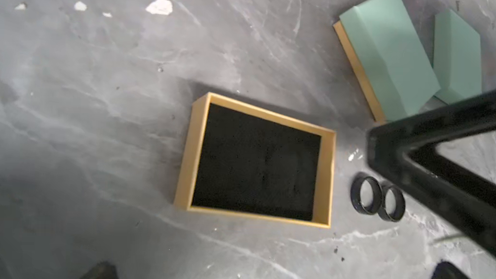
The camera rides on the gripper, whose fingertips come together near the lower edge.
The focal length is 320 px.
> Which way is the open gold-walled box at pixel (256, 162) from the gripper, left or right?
Left.
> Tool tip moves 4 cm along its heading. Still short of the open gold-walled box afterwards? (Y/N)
Y.
